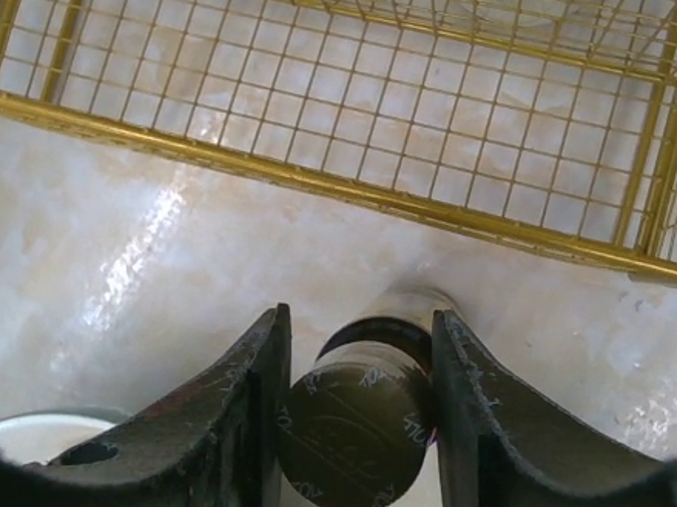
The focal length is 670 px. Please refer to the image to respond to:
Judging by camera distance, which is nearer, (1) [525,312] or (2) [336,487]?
(2) [336,487]

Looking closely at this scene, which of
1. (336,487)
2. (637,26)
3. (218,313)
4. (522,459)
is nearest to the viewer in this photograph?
(522,459)

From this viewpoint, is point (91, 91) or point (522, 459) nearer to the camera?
point (522, 459)

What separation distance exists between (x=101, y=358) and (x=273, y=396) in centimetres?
20.3

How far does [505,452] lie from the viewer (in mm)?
73

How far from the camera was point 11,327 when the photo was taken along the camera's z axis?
0.304m

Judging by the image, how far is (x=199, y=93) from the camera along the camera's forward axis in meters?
0.288

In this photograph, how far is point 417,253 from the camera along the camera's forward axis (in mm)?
271

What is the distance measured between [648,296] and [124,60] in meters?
0.241

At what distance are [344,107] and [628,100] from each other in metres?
0.114

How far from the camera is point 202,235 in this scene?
0.945 feet

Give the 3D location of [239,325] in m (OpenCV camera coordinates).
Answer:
(-0.041, 0.030, 0.285)

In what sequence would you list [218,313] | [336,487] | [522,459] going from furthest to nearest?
1. [218,313]
2. [336,487]
3. [522,459]

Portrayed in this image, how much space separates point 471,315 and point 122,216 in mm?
155

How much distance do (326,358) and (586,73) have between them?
18.8 centimetres

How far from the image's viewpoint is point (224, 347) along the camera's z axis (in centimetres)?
28.6

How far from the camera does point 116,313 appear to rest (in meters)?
0.295

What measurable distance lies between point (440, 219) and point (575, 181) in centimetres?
12.6

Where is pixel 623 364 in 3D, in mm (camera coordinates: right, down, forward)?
(112, 43, 255)

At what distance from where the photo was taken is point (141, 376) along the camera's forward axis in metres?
0.293

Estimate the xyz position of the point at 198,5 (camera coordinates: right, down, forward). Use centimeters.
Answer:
(-6.0, -10.7, 28.7)

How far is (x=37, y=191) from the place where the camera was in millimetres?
303

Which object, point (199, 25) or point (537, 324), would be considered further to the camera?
point (199, 25)
